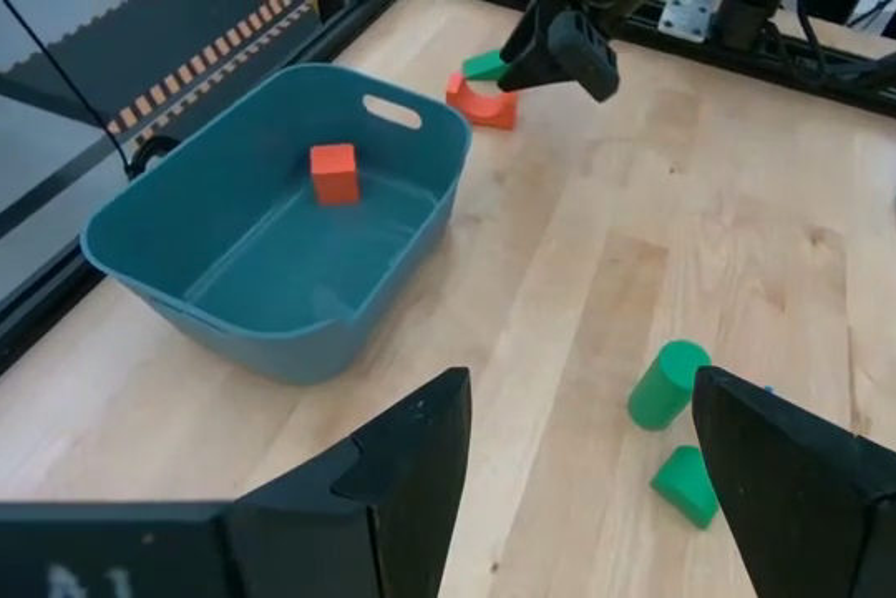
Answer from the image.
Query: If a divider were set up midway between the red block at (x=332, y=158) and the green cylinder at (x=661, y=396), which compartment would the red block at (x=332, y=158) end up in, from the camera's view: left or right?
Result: left
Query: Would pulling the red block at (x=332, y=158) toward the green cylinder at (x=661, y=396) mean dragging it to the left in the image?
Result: no
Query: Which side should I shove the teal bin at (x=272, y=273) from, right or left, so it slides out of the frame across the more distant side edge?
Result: left
